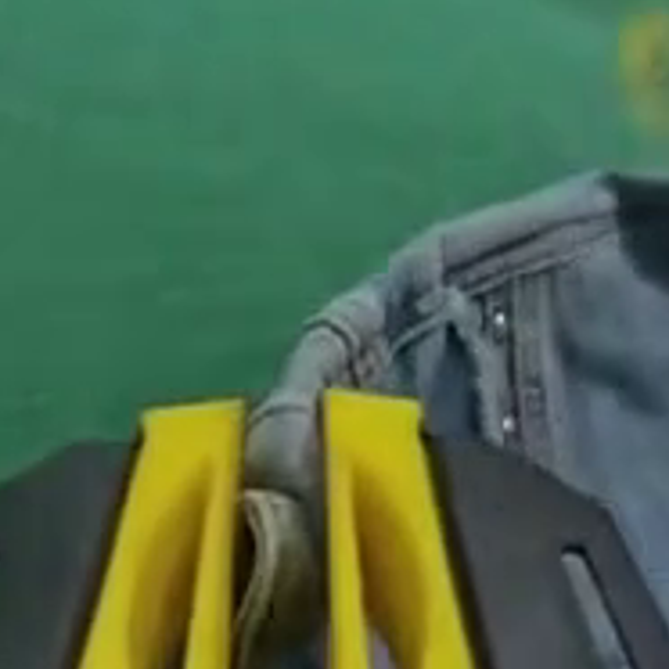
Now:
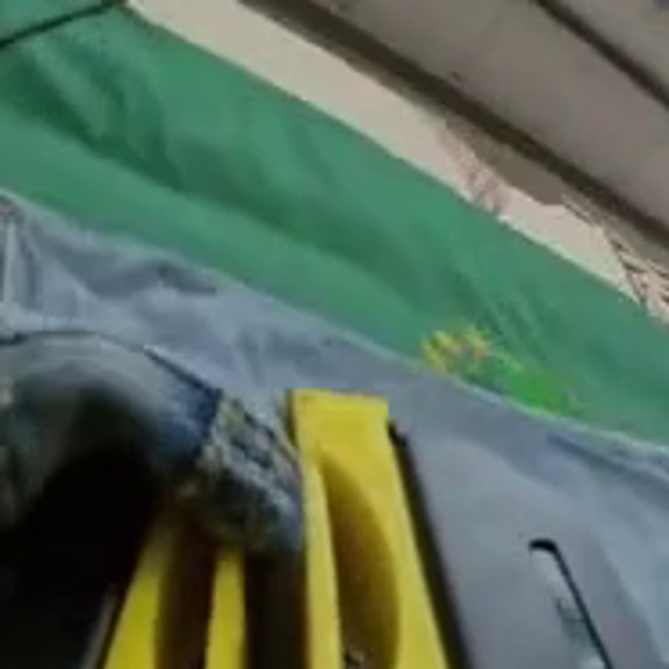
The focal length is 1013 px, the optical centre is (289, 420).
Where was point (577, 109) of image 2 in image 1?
out of view
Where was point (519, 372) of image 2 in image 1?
out of view
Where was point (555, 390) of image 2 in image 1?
out of view
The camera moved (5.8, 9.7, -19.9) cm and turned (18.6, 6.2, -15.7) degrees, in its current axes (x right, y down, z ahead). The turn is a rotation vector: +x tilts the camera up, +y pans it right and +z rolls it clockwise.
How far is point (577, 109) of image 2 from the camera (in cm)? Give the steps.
Match in image 1: out of view, so can't triangulate
Depth ≈ 208.5 cm
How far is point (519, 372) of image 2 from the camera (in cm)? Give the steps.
Match in image 1: out of view, so can't triangulate
Depth ≈ 101.5 cm
